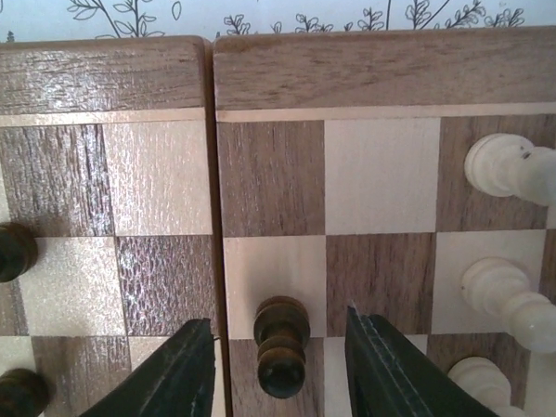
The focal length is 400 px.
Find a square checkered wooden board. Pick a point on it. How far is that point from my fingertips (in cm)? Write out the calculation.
Where the fingertips would meet: pixel (288, 339), depth ≈ 9.5 cm
Square checkered wooden board: pixel (355, 114), depth ≈ 10.2 cm
Forward = object depth - fingertip depth = 10.2 - 9.5 = 0.7 cm
Right of the fingertips ≈ 1.7 cm
Down from the fingertips ≈ -5.5 cm
Straight-line distance = √(forward² + right² + down²) = √(0.7² + 1.7² + (-5.5)²) = 5.8 cm
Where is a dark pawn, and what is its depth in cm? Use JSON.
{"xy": [1, 254], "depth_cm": 10.2}
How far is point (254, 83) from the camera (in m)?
0.101
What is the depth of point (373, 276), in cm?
11.1
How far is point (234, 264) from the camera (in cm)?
11.1
